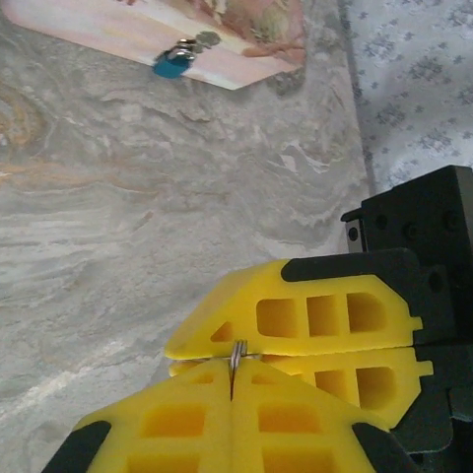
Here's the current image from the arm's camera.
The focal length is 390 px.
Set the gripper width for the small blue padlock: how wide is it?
0.022 metres.
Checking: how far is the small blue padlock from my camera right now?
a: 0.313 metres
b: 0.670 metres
a
